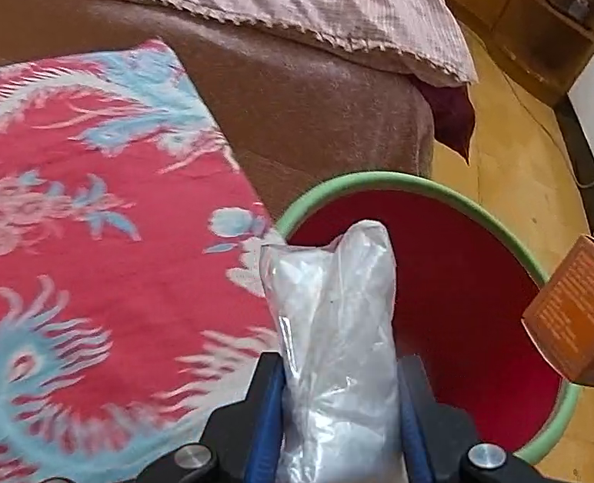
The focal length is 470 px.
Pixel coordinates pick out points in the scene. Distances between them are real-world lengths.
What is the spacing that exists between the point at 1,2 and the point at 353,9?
630 mm

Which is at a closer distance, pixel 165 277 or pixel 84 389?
pixel 84 389

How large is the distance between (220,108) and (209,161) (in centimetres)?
43.8

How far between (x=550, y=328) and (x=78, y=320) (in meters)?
0.211

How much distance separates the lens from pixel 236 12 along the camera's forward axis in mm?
650

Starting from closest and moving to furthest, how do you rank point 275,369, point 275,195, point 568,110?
point 275,369 → point 275,195 → point 568,110

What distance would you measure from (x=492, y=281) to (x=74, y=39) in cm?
71.8

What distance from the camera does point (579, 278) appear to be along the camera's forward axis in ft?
0.544

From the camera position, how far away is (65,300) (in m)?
0.211

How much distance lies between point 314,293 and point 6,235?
19.5 cm

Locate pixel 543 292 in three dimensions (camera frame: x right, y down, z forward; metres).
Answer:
(0.103, 0.022, 0.179)

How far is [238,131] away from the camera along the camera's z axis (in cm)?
72.2

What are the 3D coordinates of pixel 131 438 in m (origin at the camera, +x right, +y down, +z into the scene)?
(-0.071, 0.082, 0.179)

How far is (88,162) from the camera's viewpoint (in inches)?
10.71

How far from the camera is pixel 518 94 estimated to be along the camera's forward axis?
2.069 m

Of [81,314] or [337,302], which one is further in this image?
[81,314]

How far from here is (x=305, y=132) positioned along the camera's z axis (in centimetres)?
70.5

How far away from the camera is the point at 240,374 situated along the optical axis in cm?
21.3

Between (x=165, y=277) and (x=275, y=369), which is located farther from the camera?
(x=165, y=277)

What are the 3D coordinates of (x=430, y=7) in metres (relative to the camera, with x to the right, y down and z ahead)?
(0.216, -0.396, 0.705)

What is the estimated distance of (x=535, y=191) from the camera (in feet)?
4.937

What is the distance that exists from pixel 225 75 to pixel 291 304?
0.628m

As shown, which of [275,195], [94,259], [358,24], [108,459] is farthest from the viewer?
[275,195]
